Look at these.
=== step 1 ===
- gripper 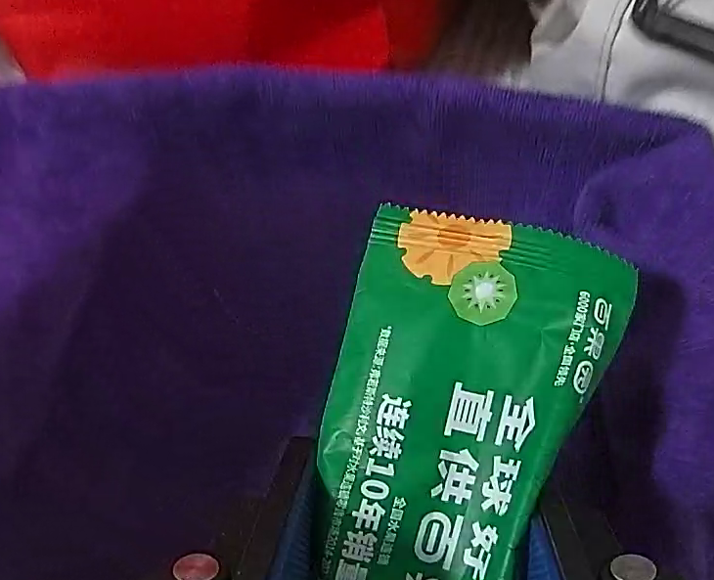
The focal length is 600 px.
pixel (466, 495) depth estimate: 9.3 centimeters
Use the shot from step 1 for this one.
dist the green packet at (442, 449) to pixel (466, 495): 0.9 centimeters
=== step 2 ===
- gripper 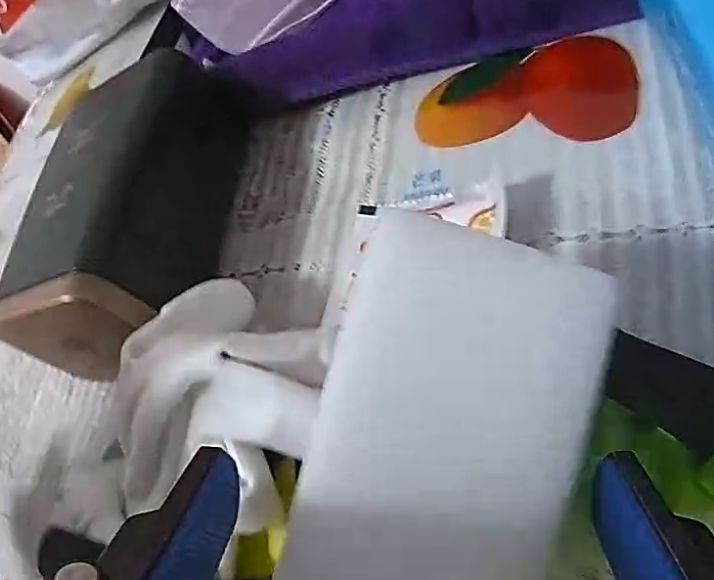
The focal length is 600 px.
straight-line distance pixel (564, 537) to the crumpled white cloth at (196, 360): 9.5 centimeters
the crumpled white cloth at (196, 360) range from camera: 14.6 centimeters
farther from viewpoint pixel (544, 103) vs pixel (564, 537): pixel (544, 103)
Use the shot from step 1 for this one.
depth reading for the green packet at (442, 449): 9.7 centimeters
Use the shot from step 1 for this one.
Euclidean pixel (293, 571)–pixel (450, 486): 2.9 centimeters
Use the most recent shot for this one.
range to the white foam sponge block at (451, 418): 9.9 centimeters
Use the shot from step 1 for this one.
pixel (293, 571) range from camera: 8.4 centimeters
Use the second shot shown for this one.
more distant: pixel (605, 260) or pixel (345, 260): pixel (345, 260)
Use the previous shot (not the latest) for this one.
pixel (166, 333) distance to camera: 18.7 centimeters
